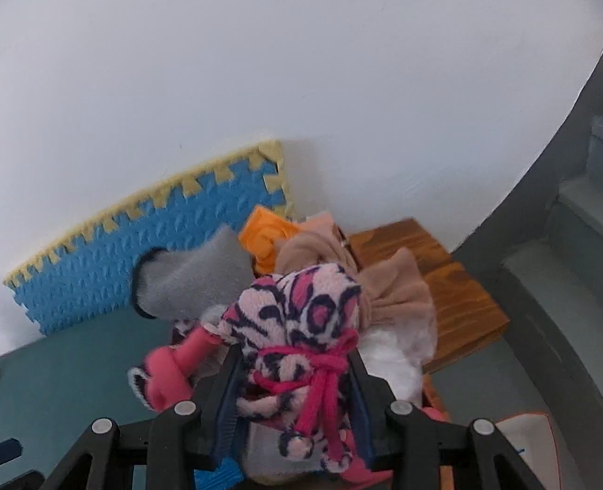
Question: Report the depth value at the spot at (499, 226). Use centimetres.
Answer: From where the picture was taken, the spot at (499, 226) is about 55.0 cm away.

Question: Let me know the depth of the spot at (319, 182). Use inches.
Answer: The spot at (319, 182) is at a depth of 16.7 in.

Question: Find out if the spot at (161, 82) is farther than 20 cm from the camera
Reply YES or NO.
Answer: YES

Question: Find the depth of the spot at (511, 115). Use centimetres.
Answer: From where the picture was taken, the spot at (511, 115) is about 42.1 cm away.

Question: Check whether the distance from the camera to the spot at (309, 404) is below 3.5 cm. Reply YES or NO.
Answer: NO

